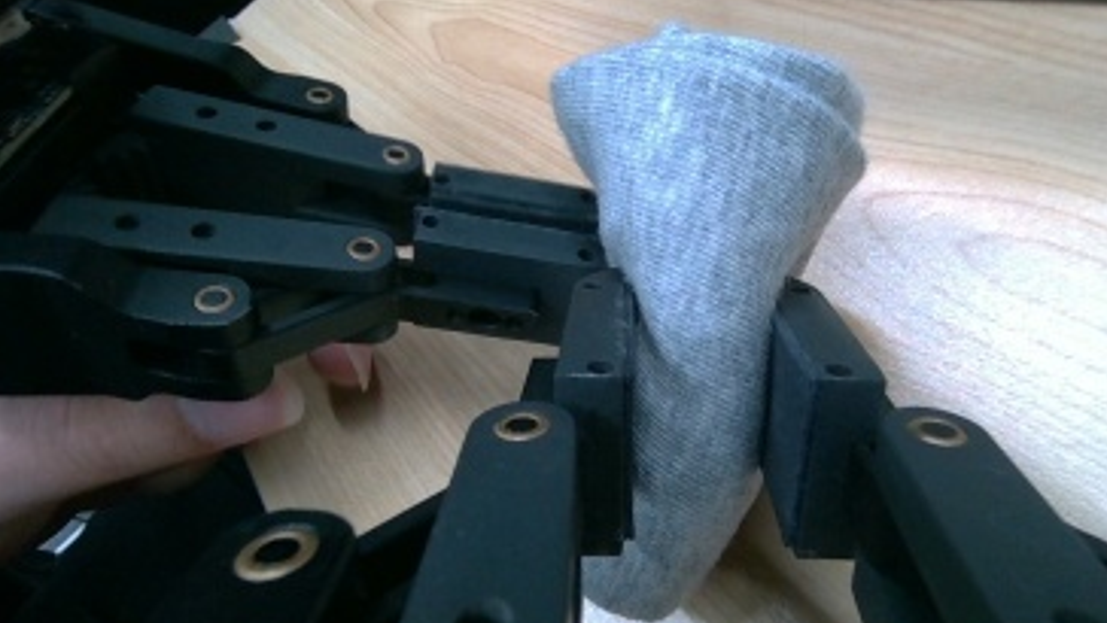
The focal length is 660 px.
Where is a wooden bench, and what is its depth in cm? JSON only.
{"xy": [1059, 199], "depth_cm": 11.9}
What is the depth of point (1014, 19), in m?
0.144
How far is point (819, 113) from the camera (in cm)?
7.5
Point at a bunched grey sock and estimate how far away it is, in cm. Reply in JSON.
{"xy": [710, 244], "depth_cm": 7.6}
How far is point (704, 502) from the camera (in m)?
0.083
